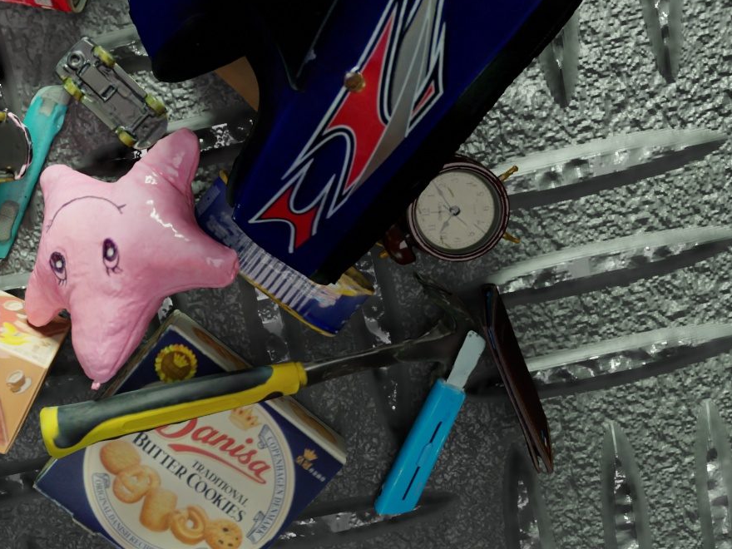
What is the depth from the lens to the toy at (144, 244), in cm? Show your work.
Edge pixels: (45, 169), (114, 375)
Real span across the line of sight ≈ 15.3 cm
Span in pixels = √((114 - 45)² + (375 - 169)²) = 217 px
Focal length ≈ 760 px
Distance from the camera = focal length × real span / span in pixels = 760 × 15.3 / 217 = 53.6 cm
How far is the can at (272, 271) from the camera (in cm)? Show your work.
Edge pixels: (199, 199), (354, 311)
Real span across the line of sight ≈ 14.5 cm
Span in pixels = √((354 - 199)² + (311 - 199)²) = 191 px
Distance from the camera = focal length × real span / span in pixels = 760 × 14.5 / 191 = 57.7 cm
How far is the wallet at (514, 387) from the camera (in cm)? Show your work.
Edge pixels: (482, 286), (551, 471)
Real span across the line of sight ≈ 15.1 cm
Span in pixels = √((551 - 482)² + (471 - 286)²) = 197 px
Distance from the camera = focal length × real span / span in pixels = 760 × 15.1 / 197 = 58.3 cm
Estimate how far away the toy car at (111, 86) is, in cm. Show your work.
Edge pixels: (67, 52), (159, 138)
Real span across the line of sight ≈ 9.5 cm
Span in pixels = √((159 - 67)² + (138 - 52)²) = 126 px
Distance from the camera = focal length × real span / span in pixels = 760 × 9.5 / 126 = 57.3 cm
